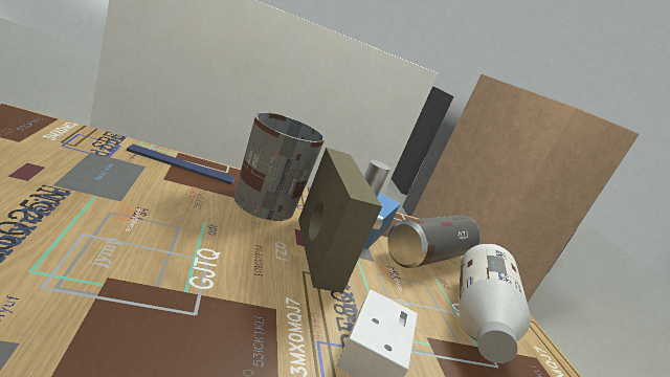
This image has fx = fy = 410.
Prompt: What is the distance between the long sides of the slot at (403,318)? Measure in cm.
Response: 0.6 cm

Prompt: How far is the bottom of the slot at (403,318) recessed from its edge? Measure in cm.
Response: 0.6 cm

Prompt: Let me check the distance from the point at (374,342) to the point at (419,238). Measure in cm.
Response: 17.3 cm

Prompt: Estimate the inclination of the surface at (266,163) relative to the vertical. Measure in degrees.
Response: 2°

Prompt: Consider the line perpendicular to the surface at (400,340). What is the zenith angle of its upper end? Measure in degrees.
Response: 0°

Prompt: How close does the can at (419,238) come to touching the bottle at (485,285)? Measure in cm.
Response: 1.4 cm

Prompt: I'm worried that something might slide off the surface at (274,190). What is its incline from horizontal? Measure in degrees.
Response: 87°

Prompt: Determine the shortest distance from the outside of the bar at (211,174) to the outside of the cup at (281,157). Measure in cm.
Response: 1.4 cm

